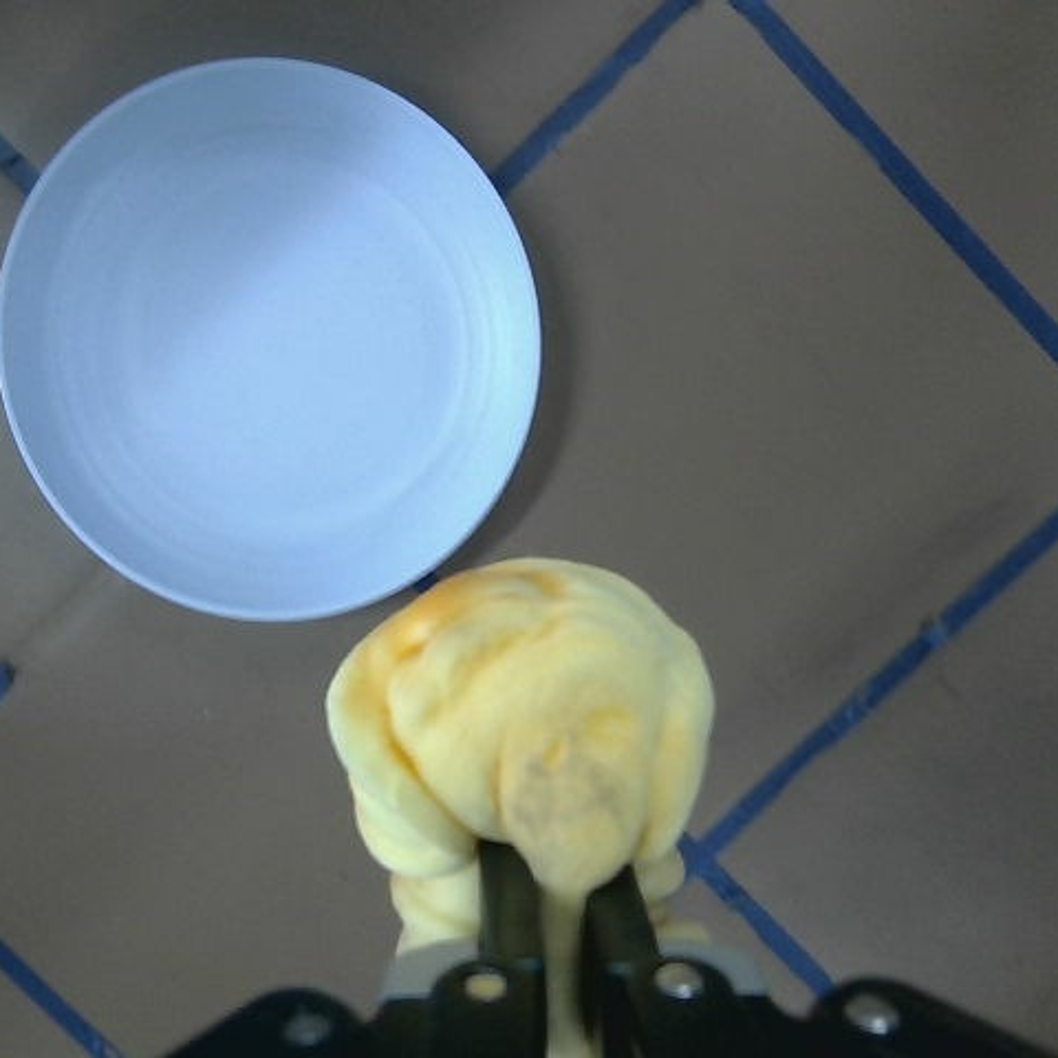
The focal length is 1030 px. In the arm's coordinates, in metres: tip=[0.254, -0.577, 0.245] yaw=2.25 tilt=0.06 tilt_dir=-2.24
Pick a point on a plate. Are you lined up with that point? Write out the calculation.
Plate: pixel (267, 320)
Where the gripper would land: (516, 640)
Offset right in the image ≈ -0.093 m
Offset up in the image ≈ 0.128 m
Image right, in the arm's axes = (cos(yaw), sin(yaw)) = (cos(2.25), sin(2.25)) = (-0.628, 0.778)
Image up, in the arm's axes = (-sin(yaw), cos(yaw)) = (-0.778, -0.628)
Move = offset right × image right + offset up × image up = -0.093 × (-0.628, 0.778) + 0.128 × (-0.778, -0.628) = (-0.041, -0.153) m
New position = tip + move = (0.254, -0.577) + (-0.041, -0.153) = (0.213, -0.730) m
Distance to move = √((-0.041)² + (-0.153)²) = 0.158 m
Lined up (within 0.02 m)? 0.158 ≥ 0.02, so no
